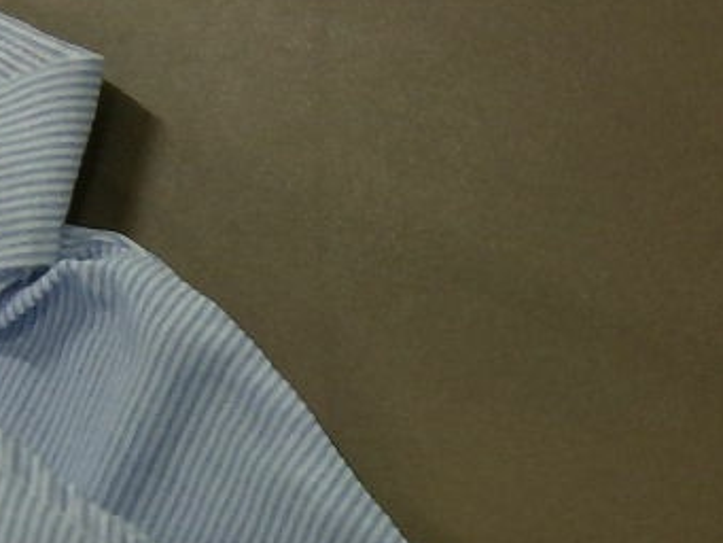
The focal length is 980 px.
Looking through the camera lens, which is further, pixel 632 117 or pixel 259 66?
pixel 259 66

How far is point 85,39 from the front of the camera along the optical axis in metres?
0.234

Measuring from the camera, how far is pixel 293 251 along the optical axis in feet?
0.653

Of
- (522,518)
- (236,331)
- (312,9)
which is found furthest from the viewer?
(312,9)

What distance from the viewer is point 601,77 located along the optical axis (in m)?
0.188

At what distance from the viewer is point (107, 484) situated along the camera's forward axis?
7.42 inches

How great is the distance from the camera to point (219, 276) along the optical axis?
8.00 inches

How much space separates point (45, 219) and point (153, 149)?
2.9cm

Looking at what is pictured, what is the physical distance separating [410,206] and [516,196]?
2.0 centimetres

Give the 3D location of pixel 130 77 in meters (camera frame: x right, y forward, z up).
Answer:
(-0.053, 0.226, 0.044)

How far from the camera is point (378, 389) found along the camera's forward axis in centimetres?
18.5

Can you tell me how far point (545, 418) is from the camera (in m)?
0.173

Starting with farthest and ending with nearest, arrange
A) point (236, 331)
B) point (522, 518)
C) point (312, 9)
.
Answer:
point (312, 9), point (236, 331), point (522, 518)

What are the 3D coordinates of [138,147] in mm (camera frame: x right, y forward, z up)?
(-50, 220, 28)

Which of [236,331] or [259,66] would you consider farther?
[259,66]

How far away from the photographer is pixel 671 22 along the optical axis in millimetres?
186

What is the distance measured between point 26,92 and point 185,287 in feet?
0.188

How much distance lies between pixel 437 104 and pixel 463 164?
0.014m

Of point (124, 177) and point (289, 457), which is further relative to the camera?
point (124, 177)

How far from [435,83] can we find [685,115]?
0.048 metres

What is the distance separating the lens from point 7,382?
0.685 feet

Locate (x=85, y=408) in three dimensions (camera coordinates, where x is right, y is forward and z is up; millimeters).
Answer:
(-58, 200, -28)

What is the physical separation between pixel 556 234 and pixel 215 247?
0.231 ft
